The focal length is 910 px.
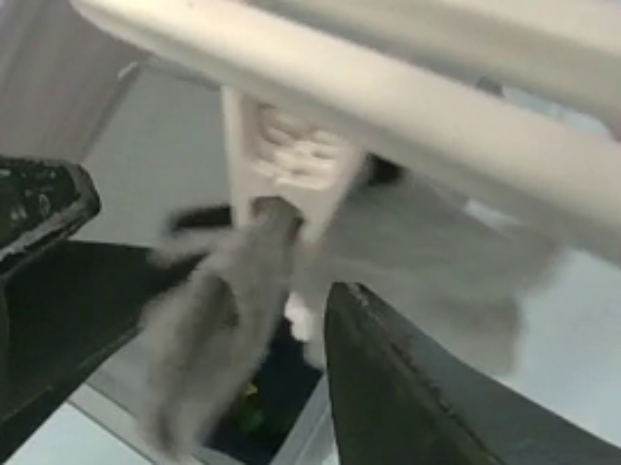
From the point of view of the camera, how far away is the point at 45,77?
775 mm

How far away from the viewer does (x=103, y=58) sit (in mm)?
803

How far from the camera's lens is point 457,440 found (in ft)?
0.332

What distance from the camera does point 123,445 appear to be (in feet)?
2.088

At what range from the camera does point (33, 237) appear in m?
0.195

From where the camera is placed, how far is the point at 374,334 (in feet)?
0.447
